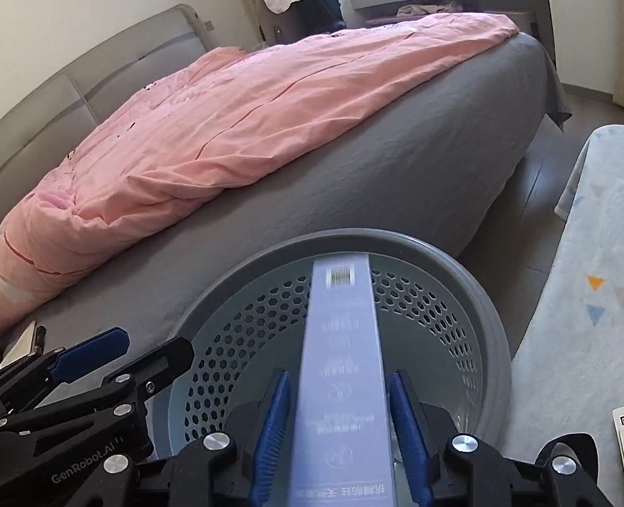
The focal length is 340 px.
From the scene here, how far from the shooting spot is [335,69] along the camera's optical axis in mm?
506

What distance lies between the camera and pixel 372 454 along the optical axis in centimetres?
8.7

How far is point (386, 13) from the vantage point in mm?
1979

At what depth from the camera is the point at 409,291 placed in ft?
0.922

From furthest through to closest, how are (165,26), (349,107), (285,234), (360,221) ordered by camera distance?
1. (165,26)
2. (349,107)
3. (360,221)
4. (285,234)

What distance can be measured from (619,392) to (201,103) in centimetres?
71.8

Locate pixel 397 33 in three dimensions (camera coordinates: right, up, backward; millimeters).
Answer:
(189, 537, -676)

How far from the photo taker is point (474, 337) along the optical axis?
196 mm

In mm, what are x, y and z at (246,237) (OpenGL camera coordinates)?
(-67, 17, -344)

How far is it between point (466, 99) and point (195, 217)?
0.462 metres

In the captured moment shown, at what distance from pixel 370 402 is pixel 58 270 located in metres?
0.423

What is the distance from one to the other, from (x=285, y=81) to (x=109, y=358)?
0.481 m

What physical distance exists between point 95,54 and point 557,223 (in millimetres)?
2500

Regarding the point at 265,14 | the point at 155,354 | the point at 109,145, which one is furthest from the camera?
the point at 265,14

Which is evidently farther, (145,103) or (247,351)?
(145,103)

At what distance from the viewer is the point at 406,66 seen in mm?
494

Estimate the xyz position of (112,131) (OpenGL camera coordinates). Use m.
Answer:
(-1.016, 0.645, -1.442)

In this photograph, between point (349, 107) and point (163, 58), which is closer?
point (349, 107)

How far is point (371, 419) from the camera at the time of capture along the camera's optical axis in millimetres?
99

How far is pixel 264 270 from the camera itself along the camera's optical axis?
31.4 cm

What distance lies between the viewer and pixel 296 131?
0.391 metres

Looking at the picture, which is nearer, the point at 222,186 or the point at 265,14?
the point at 222,186
